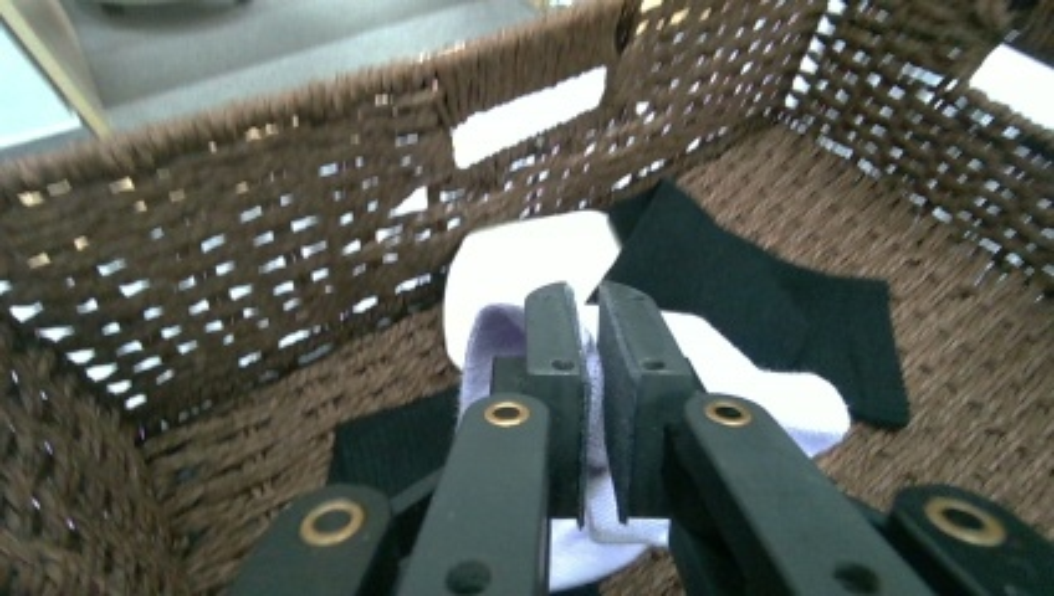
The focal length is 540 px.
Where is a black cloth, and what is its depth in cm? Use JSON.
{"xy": [759, 299], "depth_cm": 21.3}
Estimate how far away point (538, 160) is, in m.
0.235
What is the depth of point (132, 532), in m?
0.157
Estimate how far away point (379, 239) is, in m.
0.210
